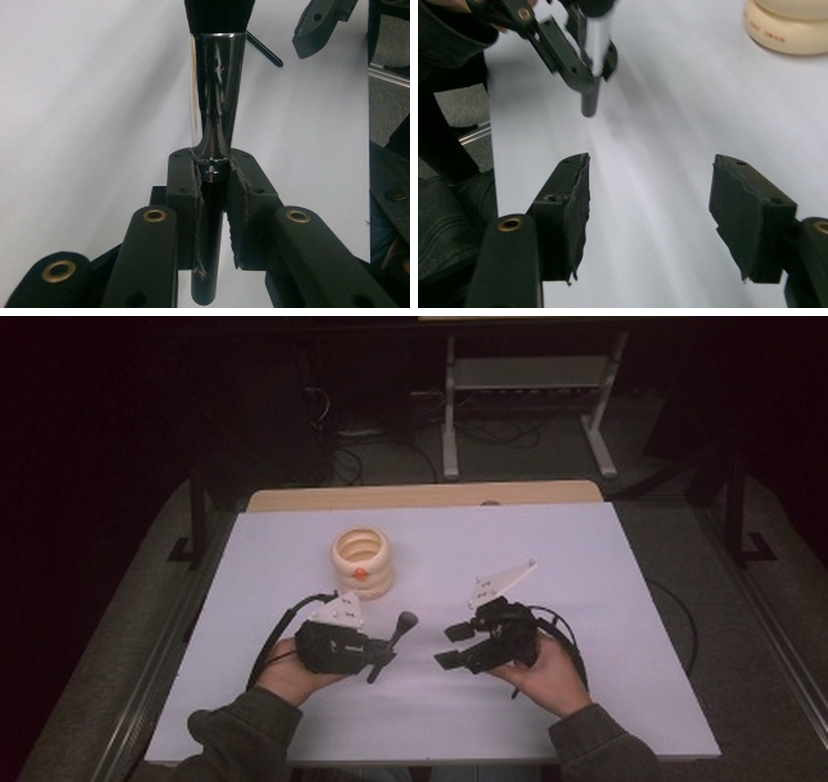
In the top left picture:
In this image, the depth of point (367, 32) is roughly 31.7 centimeters.
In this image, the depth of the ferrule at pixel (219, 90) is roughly 8.5 centimeters.
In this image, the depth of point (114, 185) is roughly 19.1 centimeters.
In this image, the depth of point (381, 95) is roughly 125.9 centimeters.
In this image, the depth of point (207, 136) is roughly 9.4 centimeters.
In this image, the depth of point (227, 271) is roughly 17.5 centimeters.
